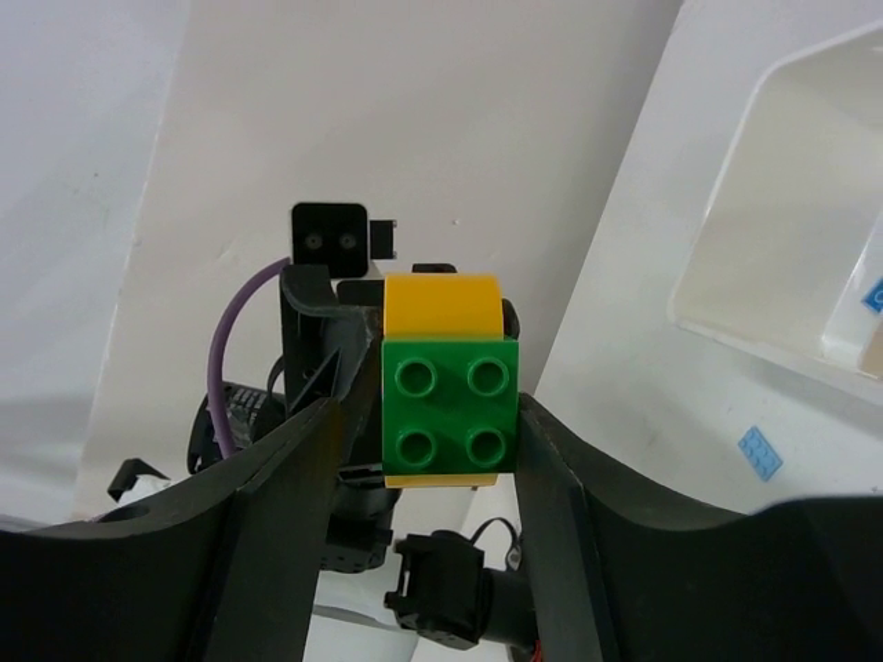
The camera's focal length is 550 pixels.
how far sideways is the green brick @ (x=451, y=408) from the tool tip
0.7 centimeters right
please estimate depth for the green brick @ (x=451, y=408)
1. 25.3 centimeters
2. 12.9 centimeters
2
